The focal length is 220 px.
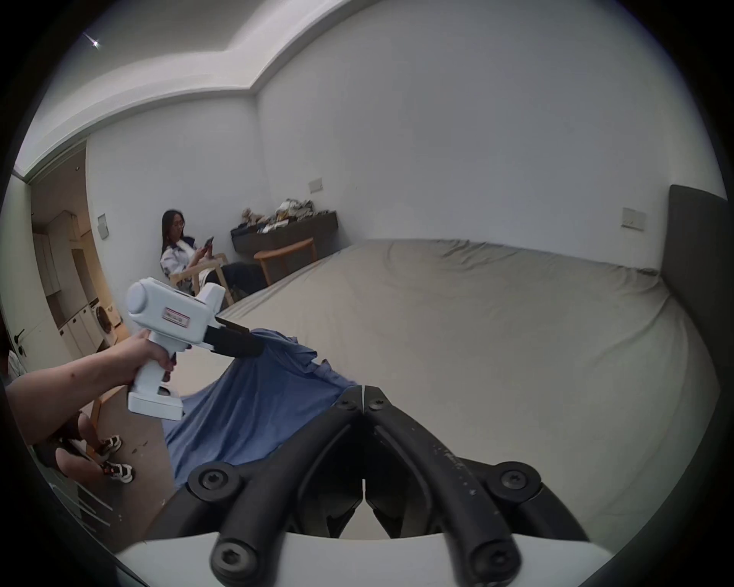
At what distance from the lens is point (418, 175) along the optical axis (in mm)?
1129

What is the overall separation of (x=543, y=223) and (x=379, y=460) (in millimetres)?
1231

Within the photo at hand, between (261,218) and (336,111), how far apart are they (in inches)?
51.35

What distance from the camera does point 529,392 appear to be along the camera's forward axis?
30.2cm

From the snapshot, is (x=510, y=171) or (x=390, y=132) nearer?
(x=510, y=171)

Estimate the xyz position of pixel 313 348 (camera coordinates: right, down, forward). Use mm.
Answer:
(-141, 143, 547)

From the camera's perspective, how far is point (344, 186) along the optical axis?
58.66 inches

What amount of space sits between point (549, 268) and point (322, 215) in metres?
1.507

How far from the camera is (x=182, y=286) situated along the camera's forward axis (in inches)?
49.59

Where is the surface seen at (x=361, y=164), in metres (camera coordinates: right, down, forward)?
(-0.041, -0.883, 1.318)

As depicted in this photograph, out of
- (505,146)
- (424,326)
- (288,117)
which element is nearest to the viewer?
(424,326)

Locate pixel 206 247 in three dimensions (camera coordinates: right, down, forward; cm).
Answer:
(-124.3, -36.2, 135.5)

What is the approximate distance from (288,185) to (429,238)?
1474mm

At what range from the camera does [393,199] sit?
1309 millimetres

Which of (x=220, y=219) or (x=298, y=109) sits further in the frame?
(x=220, y=219)

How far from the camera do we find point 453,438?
0.274 m

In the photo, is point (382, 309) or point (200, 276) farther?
point (200, 276)

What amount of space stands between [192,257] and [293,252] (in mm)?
852

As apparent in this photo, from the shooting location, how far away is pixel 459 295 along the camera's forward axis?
0.655m

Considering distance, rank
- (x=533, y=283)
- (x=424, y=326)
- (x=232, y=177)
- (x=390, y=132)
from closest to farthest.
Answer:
(x=424, y=326) → (x=533, y=283) → (x=390, y=132) → (x=232, y=177)

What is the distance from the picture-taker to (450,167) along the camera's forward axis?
3.257ft

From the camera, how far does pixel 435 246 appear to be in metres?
1.140

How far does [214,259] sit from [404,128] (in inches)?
66.13
